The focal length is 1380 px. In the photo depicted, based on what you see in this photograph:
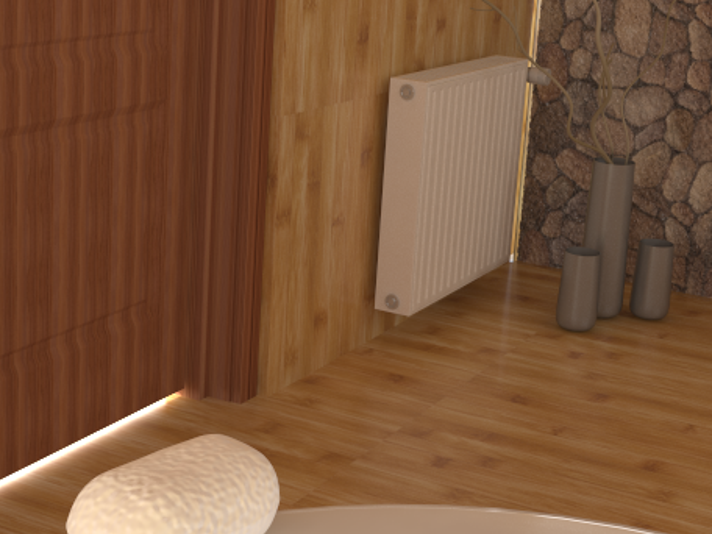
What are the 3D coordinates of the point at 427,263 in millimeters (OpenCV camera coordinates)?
(183, -11, 3573)

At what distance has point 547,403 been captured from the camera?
10.8 feet

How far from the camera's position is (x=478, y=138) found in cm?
371

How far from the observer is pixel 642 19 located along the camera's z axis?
410cm

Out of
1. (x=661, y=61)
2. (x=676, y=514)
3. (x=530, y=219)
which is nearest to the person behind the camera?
(x=676, y=514)

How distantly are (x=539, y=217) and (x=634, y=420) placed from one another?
50.8 inches

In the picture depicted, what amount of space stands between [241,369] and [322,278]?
342 millimetres

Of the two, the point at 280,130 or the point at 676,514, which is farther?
the point at 280,130

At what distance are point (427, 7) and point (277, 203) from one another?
814 millimetres

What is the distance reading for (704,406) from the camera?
3.33 m

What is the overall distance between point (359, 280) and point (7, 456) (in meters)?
1.15

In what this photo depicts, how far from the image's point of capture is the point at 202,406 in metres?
3.13

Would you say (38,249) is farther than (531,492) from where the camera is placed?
No

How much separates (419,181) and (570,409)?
0.67m

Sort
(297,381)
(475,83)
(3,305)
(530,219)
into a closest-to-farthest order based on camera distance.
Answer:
(3,305) < (297,381) < (475,83) < (530,219)

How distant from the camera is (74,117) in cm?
265

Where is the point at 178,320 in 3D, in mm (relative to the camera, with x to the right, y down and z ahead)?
(-396, 120, 3098)

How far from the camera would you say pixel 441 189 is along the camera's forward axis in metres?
3.56

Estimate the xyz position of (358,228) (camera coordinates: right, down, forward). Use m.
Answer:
(0.01, -0.10, 3.46)

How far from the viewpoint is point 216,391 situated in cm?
317

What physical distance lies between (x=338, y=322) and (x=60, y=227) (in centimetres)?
97

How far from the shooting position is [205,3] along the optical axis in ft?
9.59

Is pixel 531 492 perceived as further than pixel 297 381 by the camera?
No
